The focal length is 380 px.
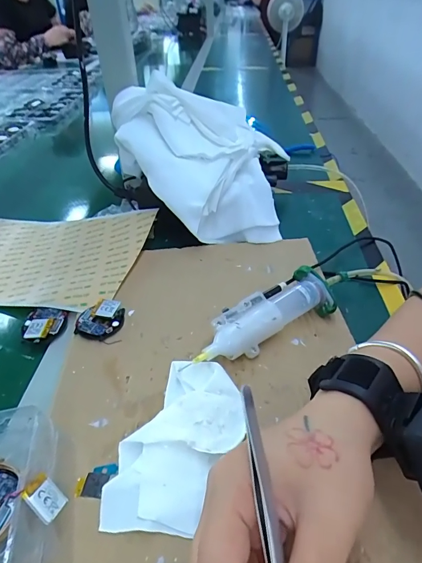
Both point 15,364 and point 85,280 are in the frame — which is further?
point 85,280

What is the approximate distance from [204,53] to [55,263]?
98.23 inches

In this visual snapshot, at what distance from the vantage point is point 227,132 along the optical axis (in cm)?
47.1

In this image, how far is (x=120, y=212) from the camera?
499 mm

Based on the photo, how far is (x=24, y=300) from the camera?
397mm

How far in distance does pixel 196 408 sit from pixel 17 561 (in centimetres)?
13.0

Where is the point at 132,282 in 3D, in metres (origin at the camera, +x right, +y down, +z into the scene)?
(-0.083, 0.001, 0.397)

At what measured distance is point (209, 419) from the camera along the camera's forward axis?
0.27 metres

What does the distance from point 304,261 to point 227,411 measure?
20.8 cm

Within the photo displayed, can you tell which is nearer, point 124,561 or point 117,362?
point 124,561

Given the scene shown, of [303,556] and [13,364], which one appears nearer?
[303,556]

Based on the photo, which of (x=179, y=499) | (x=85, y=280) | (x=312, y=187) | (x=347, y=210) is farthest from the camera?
(x=312, y=187)

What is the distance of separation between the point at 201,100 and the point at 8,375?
0.41m

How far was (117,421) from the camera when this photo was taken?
276 millimetres

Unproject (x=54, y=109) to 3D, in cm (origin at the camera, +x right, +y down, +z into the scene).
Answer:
(-41.9, -45.8, 100.9)

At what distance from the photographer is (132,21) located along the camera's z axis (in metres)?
2.39

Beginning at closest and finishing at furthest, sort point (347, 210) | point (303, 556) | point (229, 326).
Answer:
1. point (303, 556)
2. point (229, 326)
3. point (347, 210)

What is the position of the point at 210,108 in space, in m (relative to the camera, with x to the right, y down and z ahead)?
(-0.001, -0.227, 0.497)

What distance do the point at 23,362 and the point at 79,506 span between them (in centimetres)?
15.9

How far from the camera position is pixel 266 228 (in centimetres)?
44.2

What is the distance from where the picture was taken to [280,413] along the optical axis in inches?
10.94

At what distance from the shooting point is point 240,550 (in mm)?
159

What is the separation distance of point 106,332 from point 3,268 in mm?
209
